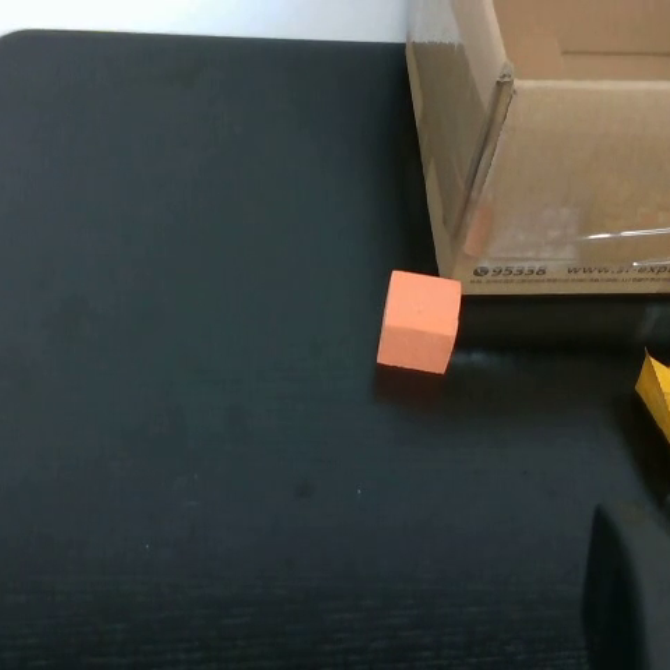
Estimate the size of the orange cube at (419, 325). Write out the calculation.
Real size ≈ 4.8 cm
Opposite edges: (413, 368), (428, 277)
Apparent size = √((428 - 413)² + (368 - 277)²) = 92 px
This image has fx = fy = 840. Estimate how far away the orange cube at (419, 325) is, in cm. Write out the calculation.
Depth = focal length · real size / apparent size = 840 · 4.8 / 92 = 43.8 cm
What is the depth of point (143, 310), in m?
0.460
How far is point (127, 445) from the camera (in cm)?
41.2
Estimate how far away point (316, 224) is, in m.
0.503
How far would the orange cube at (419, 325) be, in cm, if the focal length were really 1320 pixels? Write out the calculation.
Depth = focal length · real size / apparent size = 1320 · 4.8 / 92 = 68.9 cm
